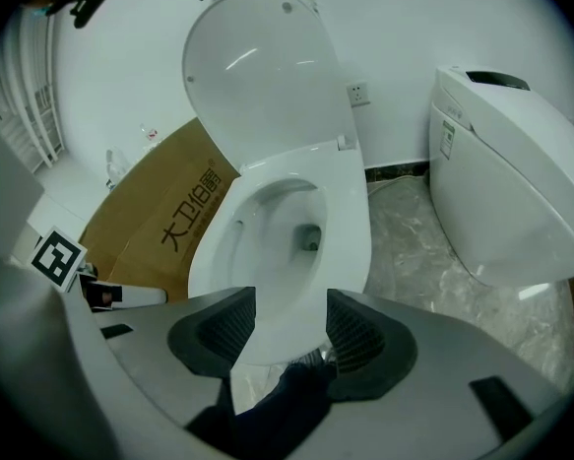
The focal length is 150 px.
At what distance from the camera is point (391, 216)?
0.568 m

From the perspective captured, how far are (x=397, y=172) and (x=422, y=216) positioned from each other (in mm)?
261

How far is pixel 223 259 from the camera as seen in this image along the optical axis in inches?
13.16

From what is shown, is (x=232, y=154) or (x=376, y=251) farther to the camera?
(x=376, y=251)

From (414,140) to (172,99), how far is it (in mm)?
1175

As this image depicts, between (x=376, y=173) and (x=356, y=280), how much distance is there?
0.712 meters

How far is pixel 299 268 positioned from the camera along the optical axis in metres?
0.419

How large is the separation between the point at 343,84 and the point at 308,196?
0.915 feet

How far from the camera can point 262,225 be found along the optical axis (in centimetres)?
45.6

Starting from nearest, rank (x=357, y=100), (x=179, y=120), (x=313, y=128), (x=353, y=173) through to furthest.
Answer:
(x=353, y=173)
(x=313, y=128)
(x=357, y=100)
(x=179, y=120)

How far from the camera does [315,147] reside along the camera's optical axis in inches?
11.95

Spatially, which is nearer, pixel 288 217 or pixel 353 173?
pixel 353 173

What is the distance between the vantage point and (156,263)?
0.364 meters

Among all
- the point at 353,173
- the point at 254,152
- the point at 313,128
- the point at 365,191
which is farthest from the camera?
the point at 254,152

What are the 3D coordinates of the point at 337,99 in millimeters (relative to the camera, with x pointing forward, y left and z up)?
(215, -95, 244)

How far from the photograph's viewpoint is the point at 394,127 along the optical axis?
0.451 m

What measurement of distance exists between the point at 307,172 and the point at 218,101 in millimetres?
285

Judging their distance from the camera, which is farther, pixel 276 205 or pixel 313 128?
pixel 276 205

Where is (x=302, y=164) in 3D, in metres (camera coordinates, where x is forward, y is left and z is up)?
(0.306, -0.035, 0.144)

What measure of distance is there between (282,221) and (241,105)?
0.337m

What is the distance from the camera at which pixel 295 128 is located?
28.9 centimetres

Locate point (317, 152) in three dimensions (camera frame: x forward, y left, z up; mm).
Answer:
(297, -67, 170)

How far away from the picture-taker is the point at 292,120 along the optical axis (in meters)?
0.275
